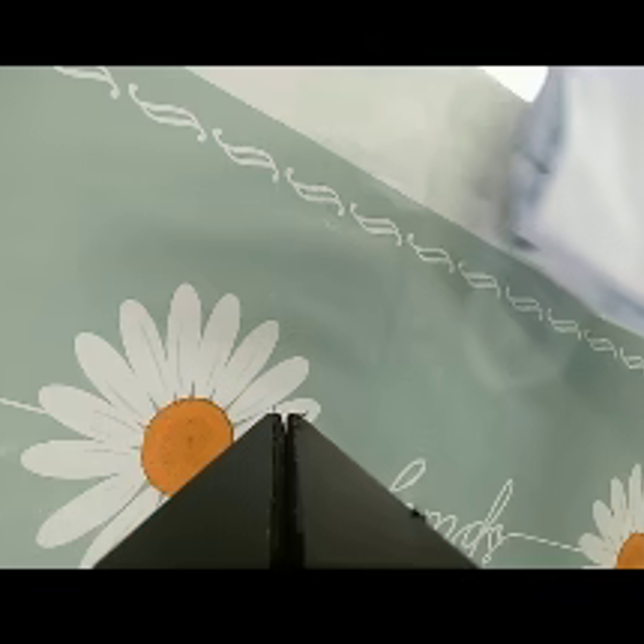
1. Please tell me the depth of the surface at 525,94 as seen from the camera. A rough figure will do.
0.36 m
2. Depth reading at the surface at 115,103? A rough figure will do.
0.25 m
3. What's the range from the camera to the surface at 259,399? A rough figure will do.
0.28 m
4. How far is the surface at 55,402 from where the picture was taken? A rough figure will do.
0.24 m
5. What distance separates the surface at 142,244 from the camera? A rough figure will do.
0.25 m
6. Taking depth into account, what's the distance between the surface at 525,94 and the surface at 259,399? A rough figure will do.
0.21 m
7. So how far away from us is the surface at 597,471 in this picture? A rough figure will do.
0.42 m
